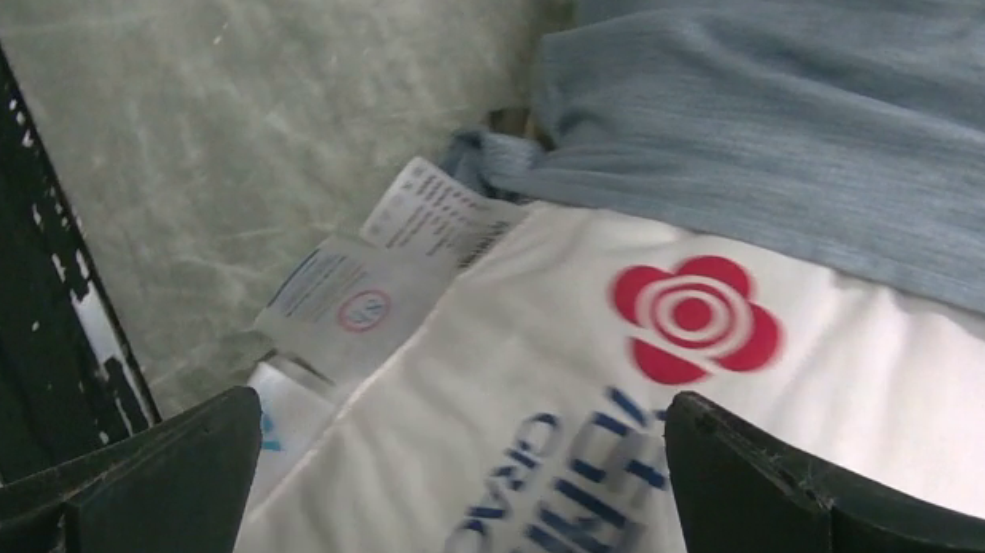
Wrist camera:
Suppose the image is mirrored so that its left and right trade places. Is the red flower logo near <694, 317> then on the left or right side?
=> left
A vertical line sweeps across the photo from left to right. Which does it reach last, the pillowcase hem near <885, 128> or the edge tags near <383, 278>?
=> the pillowcase hem
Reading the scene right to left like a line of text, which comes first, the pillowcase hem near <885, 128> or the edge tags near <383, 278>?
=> the pillowcase hem
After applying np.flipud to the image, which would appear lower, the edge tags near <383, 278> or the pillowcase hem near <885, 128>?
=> the pillowcase hem
